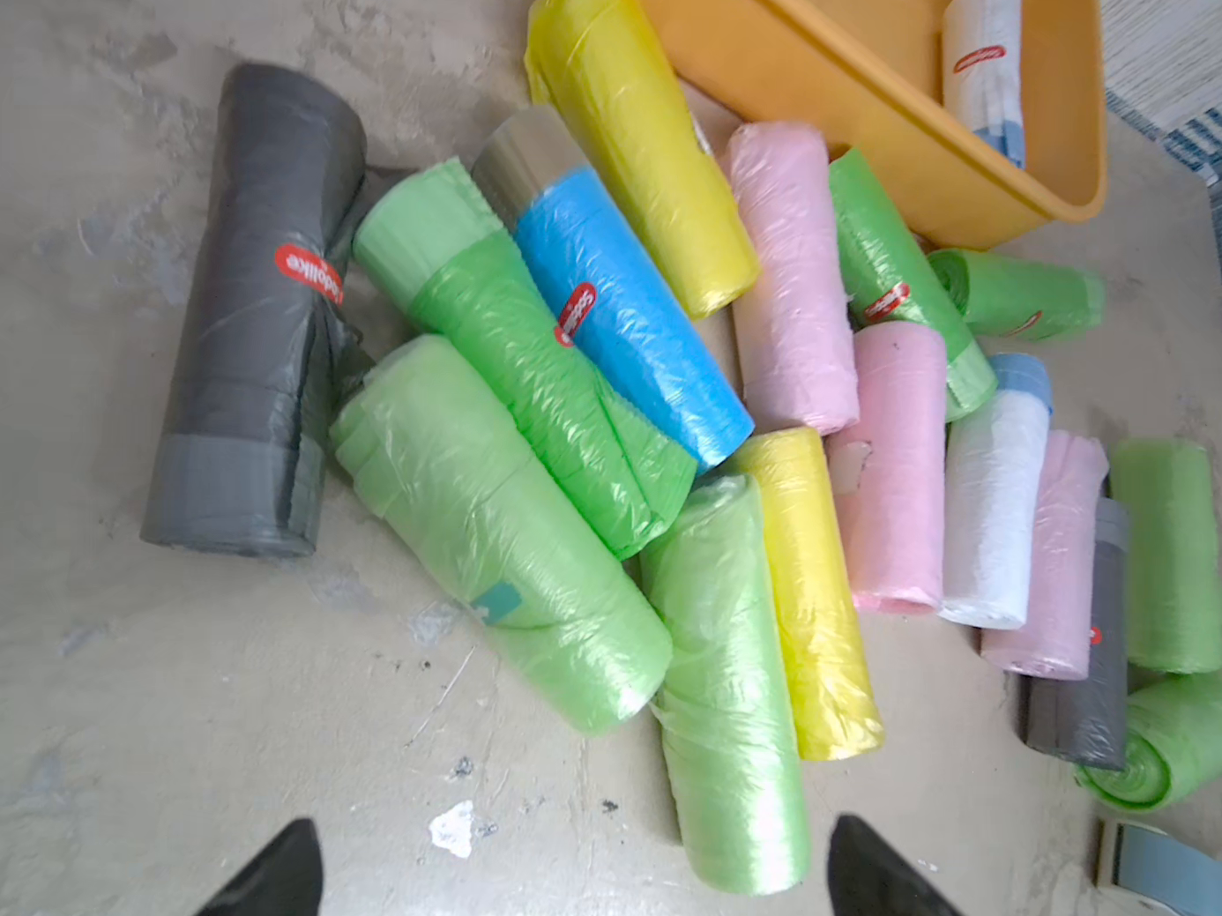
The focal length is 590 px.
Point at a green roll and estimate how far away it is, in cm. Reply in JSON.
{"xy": [433, 452], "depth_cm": 18.1}
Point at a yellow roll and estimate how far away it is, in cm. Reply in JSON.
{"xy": [838, 728], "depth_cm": 23.8}
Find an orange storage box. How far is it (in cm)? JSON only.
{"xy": [832, 60], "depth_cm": 26.4}
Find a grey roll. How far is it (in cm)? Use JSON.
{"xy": [1074, 713], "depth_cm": 32.3}
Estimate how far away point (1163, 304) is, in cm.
51.2
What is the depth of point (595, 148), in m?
0.25
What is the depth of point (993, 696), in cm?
34.3
